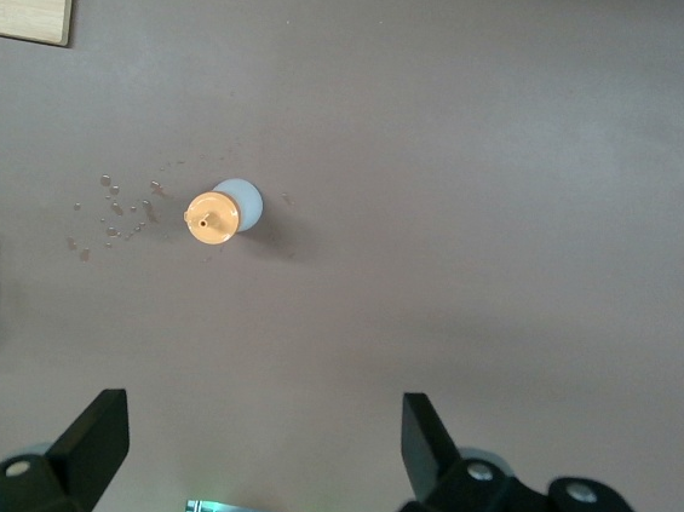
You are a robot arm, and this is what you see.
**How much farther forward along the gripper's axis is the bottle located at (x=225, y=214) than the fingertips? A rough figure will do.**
316 mm.

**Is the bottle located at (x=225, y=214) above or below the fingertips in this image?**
Above.

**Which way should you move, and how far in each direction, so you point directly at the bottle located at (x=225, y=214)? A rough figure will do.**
Left by 61 mm and up by 41 mm.

